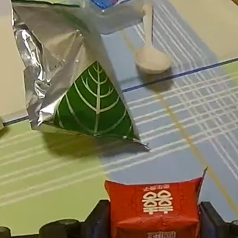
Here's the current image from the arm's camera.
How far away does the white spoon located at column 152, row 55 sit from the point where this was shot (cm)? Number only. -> 30.7
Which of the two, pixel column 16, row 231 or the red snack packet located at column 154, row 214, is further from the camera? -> pixel column 16, row 231
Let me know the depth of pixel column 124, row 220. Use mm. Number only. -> 136
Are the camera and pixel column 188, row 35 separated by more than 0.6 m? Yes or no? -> no
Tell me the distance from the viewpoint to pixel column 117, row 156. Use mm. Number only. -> 241
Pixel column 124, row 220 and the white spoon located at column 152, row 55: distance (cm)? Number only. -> 20.3
